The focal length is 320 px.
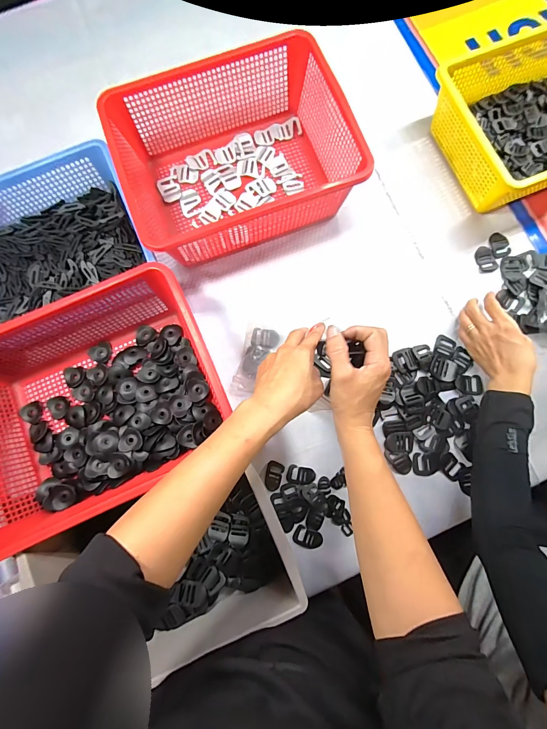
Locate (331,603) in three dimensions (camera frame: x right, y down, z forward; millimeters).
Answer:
(87, 362, 489)

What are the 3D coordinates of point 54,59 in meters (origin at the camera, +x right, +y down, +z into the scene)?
(-0.434, -0.606, 0.640)

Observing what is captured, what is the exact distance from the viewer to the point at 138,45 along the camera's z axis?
0.665m

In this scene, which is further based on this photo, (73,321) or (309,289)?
(309,289)

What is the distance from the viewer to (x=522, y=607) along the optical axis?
336mm

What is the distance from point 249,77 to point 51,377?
0.598 metres

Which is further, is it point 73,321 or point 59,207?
point 59,207

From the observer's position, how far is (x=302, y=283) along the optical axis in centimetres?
54.3

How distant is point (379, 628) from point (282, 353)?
0.270 meters

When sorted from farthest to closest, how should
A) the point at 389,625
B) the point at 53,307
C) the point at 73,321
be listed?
1. the point at 73,321
2. the point at 53,307
3. the point at 389,625

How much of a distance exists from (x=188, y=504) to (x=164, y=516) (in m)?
0.020

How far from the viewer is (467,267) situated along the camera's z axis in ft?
1.773

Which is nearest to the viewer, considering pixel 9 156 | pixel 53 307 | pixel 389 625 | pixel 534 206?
pixel 389 625

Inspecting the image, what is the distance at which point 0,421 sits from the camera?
1.559 ft

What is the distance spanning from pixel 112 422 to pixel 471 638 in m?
0.480

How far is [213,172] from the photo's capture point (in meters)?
0.575

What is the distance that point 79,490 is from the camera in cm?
46.9

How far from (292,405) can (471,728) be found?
24.0 cm

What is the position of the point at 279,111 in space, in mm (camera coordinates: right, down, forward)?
(12, -462, 589)

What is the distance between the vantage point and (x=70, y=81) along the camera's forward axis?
634 millimetres

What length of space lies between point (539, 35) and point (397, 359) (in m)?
0.617

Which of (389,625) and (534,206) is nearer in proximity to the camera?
(389,625)

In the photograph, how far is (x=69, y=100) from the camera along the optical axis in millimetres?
633
